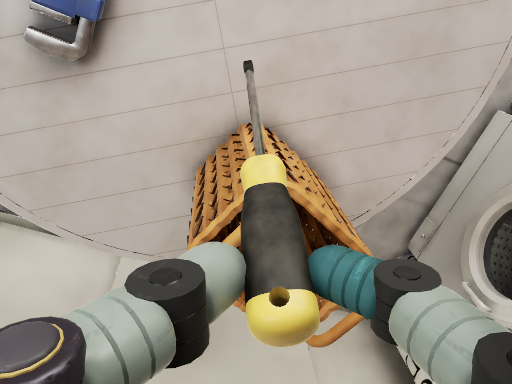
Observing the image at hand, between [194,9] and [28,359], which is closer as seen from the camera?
[28,359]

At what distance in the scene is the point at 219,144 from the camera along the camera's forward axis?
25.12 inches

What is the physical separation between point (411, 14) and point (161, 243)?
519mm

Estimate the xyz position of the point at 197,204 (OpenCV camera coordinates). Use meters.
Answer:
(-0.074, 0.016, 0.531)

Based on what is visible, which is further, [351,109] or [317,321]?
[351,109]

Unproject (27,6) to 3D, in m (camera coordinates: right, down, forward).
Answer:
(-0.288, -0.234, 0.527)

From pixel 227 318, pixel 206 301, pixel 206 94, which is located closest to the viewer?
pixel 206 301

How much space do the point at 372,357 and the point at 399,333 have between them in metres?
1.608

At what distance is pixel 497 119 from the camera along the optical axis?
1429mm

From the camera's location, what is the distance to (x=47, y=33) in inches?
20.86

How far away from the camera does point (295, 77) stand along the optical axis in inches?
23.81

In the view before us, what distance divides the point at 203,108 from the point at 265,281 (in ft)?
1.527

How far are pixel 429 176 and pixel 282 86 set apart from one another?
113.2 cm

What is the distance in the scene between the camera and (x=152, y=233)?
0.695 m

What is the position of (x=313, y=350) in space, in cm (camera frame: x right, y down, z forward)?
(20.6, 56.9, 149.7)

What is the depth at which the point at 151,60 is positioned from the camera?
0.572 meters

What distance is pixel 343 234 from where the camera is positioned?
0.464 meters

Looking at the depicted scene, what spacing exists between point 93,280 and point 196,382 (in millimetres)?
487

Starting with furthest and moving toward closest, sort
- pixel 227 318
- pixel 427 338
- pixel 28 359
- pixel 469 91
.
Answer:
1. pixel 227 318
2. pixel 469 91
3. pixel 427 338
4. pixel 28 359

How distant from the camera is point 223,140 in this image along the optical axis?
2.086ft

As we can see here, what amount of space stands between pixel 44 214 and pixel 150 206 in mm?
165

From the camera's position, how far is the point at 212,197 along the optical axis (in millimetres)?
515

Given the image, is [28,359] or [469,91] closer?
[28,359]
